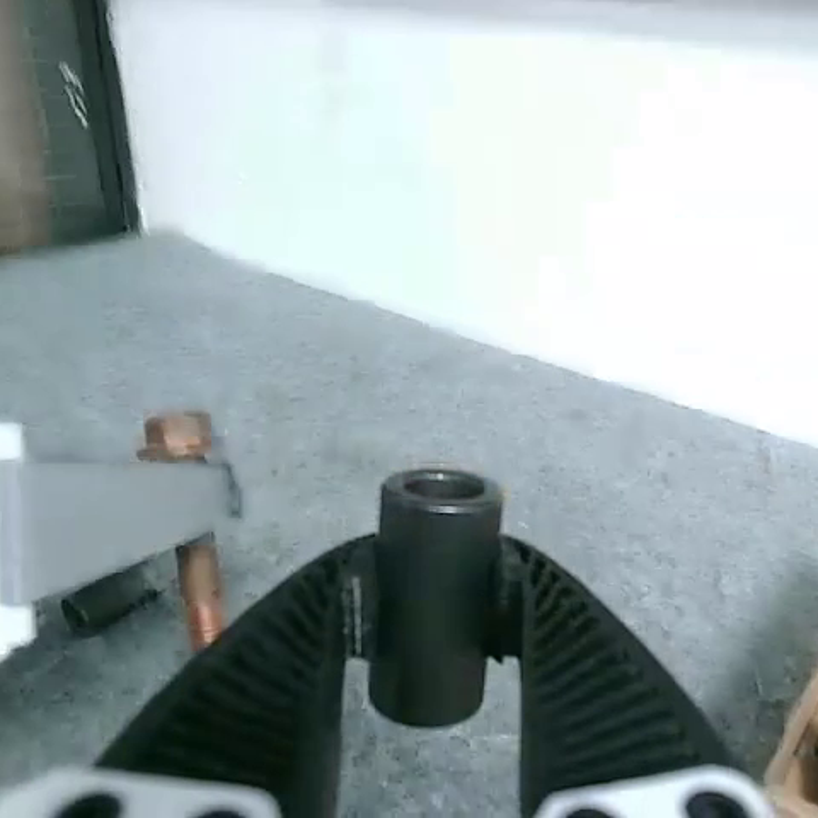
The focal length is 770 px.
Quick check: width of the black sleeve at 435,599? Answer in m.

Maybe 0.02 m.

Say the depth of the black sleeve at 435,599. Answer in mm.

Somewhere near 115 mm.

